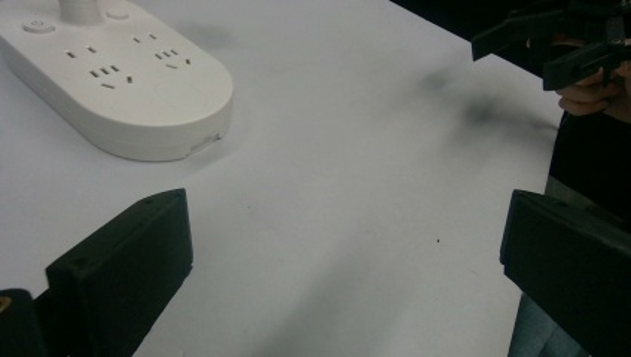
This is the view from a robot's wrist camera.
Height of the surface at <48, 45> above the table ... 3.0 centimetres
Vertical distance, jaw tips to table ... 8.1 centimetres
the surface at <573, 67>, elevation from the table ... 9.8 centimetres
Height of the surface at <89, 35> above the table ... 3.1 centimetres
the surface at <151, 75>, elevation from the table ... 3.0 centimetres
